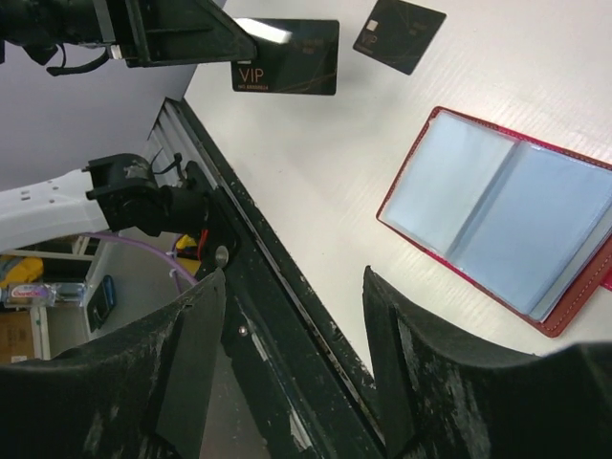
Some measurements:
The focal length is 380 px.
forward fingertip travel left to the black card near (x=296, y=62) (meters) ... 0.20
